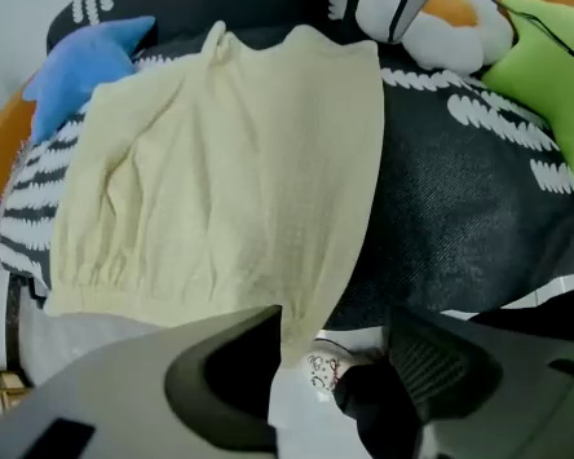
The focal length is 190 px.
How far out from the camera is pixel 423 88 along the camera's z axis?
0.549 feet

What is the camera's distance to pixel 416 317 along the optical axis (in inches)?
2.46

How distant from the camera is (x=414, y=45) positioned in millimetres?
179

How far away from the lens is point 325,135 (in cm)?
17.1

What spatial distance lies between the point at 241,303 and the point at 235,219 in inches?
2.69

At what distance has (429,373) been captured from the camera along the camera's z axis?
0.050 meters

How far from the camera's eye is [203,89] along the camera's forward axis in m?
0.218

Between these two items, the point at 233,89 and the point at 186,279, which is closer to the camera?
the point at 186,279

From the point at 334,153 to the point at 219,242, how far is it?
12.7 centimetres

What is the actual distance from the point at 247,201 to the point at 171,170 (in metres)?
0.096

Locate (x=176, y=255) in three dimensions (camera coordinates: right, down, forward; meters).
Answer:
(-0.100, 0.024, 0.172)

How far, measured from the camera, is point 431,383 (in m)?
0.049

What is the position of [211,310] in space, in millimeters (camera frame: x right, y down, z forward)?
(-66, 69, 164)

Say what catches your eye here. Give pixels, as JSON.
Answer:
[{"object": "shorts", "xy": [305, 320]}]

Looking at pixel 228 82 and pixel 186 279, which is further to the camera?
pixel 228 82

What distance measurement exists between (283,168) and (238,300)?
4.60 inches

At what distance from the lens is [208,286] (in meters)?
0.165

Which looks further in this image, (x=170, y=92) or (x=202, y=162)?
(x=170, y=92)
